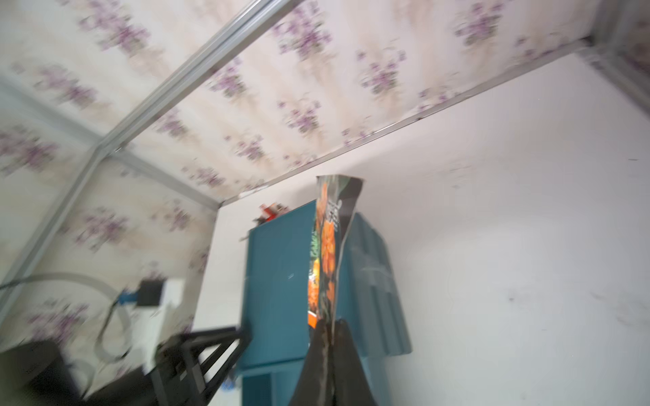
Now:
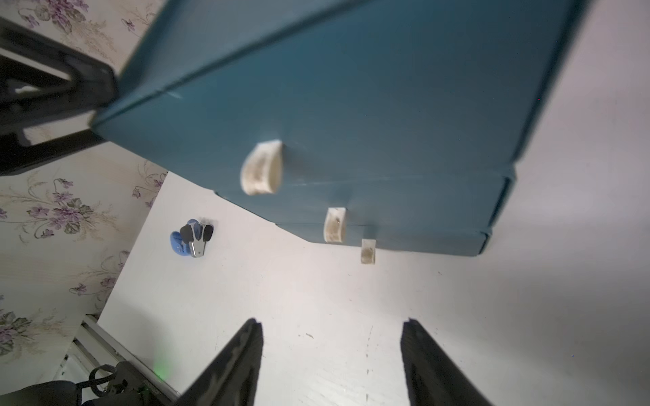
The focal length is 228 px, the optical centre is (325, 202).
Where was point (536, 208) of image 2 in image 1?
[422, 312]
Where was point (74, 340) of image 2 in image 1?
out of view
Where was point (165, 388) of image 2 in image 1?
out of view
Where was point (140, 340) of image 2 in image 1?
out of view
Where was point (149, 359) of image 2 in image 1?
out of view
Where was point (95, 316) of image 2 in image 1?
out of view
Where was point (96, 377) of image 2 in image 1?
out of view
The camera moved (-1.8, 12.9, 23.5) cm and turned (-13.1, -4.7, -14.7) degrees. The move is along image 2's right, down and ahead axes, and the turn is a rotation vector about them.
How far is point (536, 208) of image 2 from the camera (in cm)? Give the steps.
In image 1: (422, 312)
Lens distortion: small, but non-square pixels can throw off triangulation
Estimated depth ≈ 20.3 cm
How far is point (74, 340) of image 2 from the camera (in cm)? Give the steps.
In image 1: out of view, so can't triangulate
Estimated depth ≈ 47.3 cm
